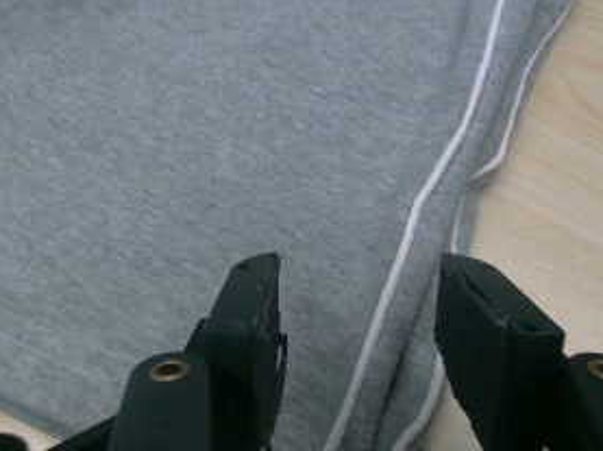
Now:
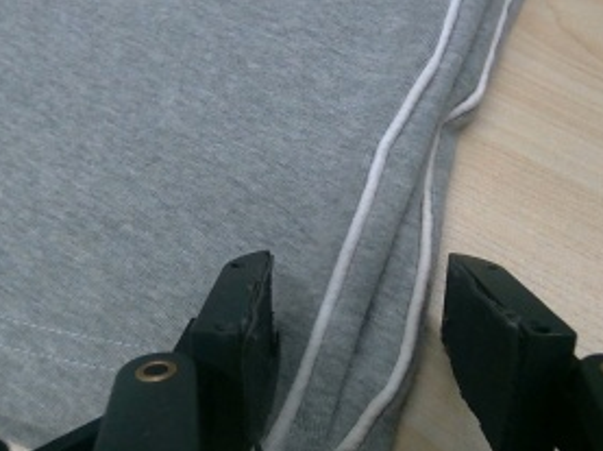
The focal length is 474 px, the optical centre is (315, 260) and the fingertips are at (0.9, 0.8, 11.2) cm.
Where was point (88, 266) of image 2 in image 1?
[152, 298]
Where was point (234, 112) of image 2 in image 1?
[281, 166]
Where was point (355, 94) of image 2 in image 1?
[390, 153]
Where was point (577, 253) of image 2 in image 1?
[587, 303]
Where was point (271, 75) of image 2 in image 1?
[314, 133]
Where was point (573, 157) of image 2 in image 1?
[584, 216]
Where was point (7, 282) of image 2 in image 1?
[83, 311]
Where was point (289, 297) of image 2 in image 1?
[331, 330]
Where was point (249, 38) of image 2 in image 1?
[295, 99]
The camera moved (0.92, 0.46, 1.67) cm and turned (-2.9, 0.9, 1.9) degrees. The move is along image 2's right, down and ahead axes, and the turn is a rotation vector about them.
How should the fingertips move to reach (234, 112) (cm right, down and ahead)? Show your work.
Same point in image 1: (281, 166)
Lens distortion: small
Corrected for the turn = (281, 166) rotated by (2.9, -0.9, -1.9) degrees = (270, 142)
Disparity in x = 270 − 234 = 36 px
Pixels from centre = 270 − 315 = -45 px
Depth = (focal length × move right − pixels from centre × move ahead) ÷ disparity = (474 × 0.92 − (-45) × 1.67) ÷ 36 = (436.08 − (-75.15)) ÷ 36 = 511.23 ÷ 36 = 14.2 cm
Right of the camera = (x − centre x) × depth ÷ focal length = (234 − 315) × 14.2 ÷ 474 = -2.4 cm
Down from the camera = (y − centre y) × depth ÷ focal length = (112 − 260) × 14.2 ÷ 474 = -4.4 cm
From the fingertips = (right, down, depth) − fingertips = (-2.4, -4.4, 14.2) − (0.9, 0.8, 11.2) = (-3.3, -5.2, 3.0) cm
Between the fingers? no
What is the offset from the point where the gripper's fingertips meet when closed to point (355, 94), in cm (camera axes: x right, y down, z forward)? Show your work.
Same point in image 1: (390, 153)
Lens distortion: small
Corrected for the turn = (390, 153) rotated by (2.9, -0.9, -1.9) degrees = (379, 125)
Disparity in y = 125 − 94 = 31 px
Pixels from centre = 125 − 260 = -135 px
Depth = (focal length × move down − pixels from centre × move ahead) ÷ disparity = (474 × 0.46 − (-135) × 1.67) ÷ 31 = (218.04 − (-225.45)) ÷ 31 = 443.49 ÷ 31 = 14.3 cm
Right of the camera = (x − centre x) × depth ÷ focal length = (355 − 315) × 14.3 ÷ 474 = 1.2 cm
Down from the camera = (y − centre y) × depth ÷ focal length = (94 − 260) × 14.3 ÷ 474 = -5.0 cm
From the fingertips = (right, down, depth) − fingertips = (1.2, -5.0, 14.3) − (0.9, 0.8, 11.2) = (0.3, -5.8, 3.1) cm
Between the fingers? no
